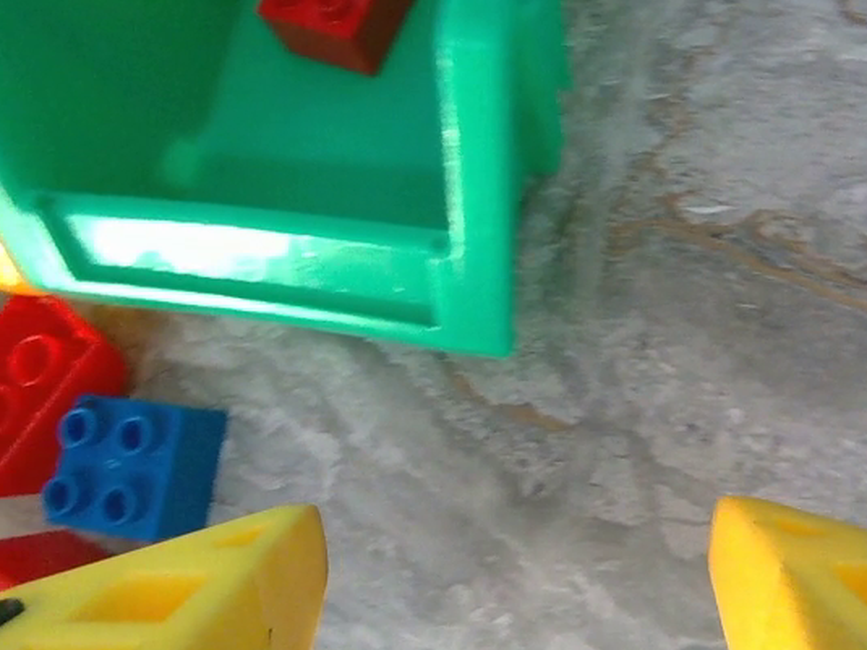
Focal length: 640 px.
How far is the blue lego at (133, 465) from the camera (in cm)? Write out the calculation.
Real size: about 3.2 cm
Endpoints: (121, 539), (144, 402)
Size in pixels = sqrt((144 - 121)^2 + (539 - 402)^2) = 139 px
Depth = focal length * real size / size in pixels = 640 * 3.2 / 139 = 14.7 cm
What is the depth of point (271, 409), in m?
0.169
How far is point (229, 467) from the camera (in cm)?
16.7
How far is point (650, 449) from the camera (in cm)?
14.8
